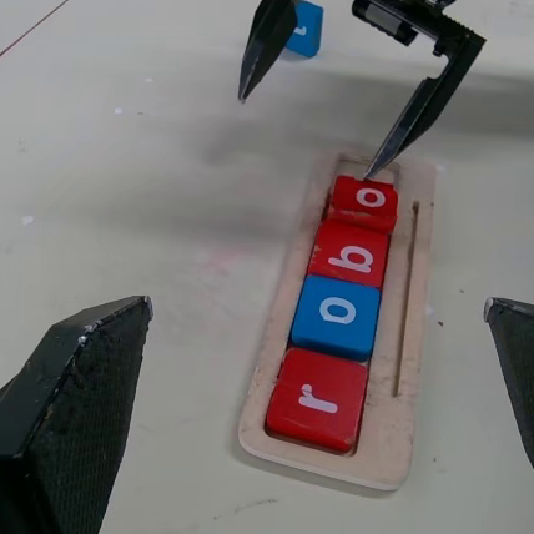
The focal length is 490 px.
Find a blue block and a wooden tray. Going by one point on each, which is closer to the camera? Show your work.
Blue block: at (337, 312), depth: about 18.2 cm
Wooden tray: at (378, 463), depth: about 15.3 cm
Depths: 15.3 < 18.2
Answer: wooden tray
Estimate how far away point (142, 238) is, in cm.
20.6
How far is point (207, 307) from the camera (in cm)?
18.6
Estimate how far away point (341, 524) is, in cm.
14.4
